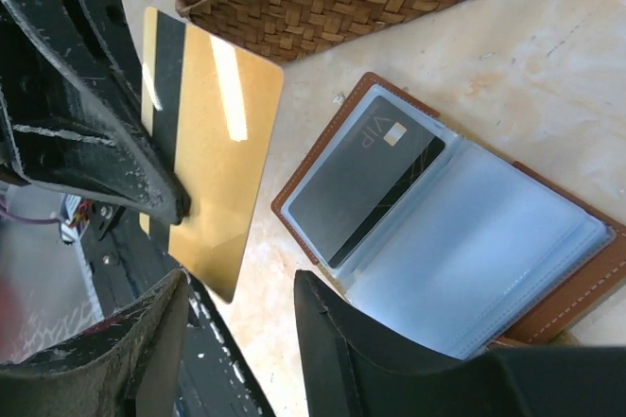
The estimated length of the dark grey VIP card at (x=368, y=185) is 9 cm.
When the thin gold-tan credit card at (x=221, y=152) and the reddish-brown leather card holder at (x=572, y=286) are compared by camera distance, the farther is the reddish-brown leather card holder.
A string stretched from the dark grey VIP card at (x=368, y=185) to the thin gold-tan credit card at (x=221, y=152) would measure 12 cm.
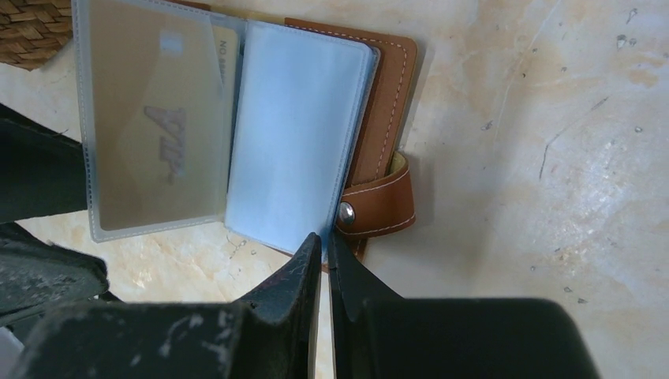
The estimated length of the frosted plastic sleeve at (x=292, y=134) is 9 cm.
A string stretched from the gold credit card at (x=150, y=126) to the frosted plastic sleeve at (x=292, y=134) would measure 6 cm.
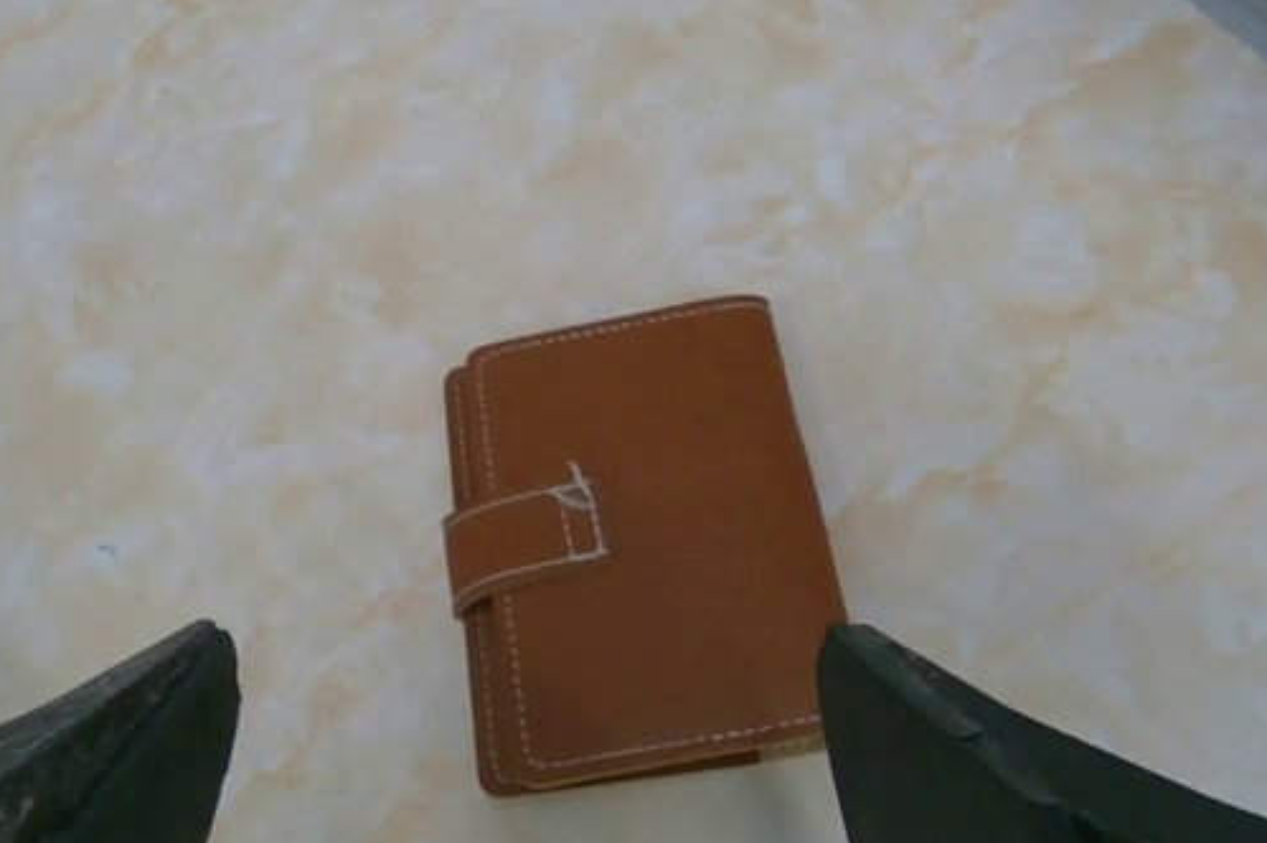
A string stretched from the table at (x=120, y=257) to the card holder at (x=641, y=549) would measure 20 cm.
